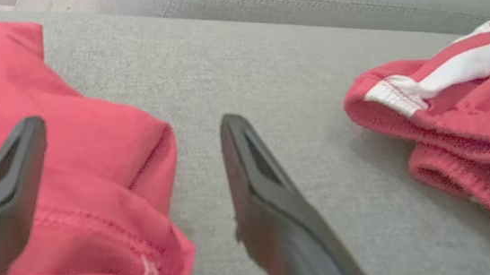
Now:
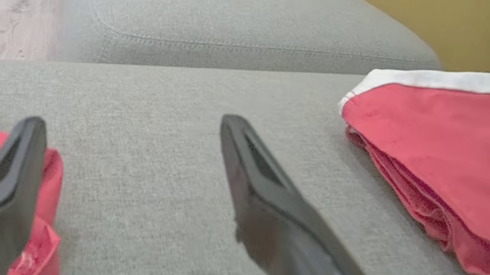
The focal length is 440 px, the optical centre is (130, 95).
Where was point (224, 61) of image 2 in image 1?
[304, 18]
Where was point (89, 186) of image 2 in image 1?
[195, 165]
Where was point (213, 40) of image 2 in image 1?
out of view
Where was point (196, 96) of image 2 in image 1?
[299, 56]
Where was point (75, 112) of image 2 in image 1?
[163, 73]
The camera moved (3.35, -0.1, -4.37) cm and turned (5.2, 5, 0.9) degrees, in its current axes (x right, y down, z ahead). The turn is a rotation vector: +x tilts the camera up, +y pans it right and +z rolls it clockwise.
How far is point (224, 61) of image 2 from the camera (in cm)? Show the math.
Same point in image 1: (304, 18)
Lens distortion: small
Without the rotation = (304, 18) rotated by (-5.2, -5, -0.9) degrees = (258, 58)
Disparity in x = 258 - 224 = 34 px
Pixels from centre = 258 - 130 = 128 px
Depth = (focal length · move right - pixels from centre · move ahead) / disparity = (440 · 3.35 - 128 · (-4.37)) / 34 = (1474 - (-559.36)) / 34 = 2033.36 / 34 = 59.8 cm
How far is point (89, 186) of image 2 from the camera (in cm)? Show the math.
Same point in image 1: (195, 165)
Lens distortion: small
Without the rotation = (195, 165) rotated by (-5.2, -5, -0.9) degrees = (158, 205)
Disparity in x = 158 - 89 = 69 px
Pixels from centre = 158 - 130 = 28 px
Depth = (focal length · move right - pixels from centre · move ahead) / disparity = (440 · 3.35 - 28 · (-4.37)) / 69 = (1474 - (-122.36)) / 69 = 1596.36 / 69 = 23.1 cm
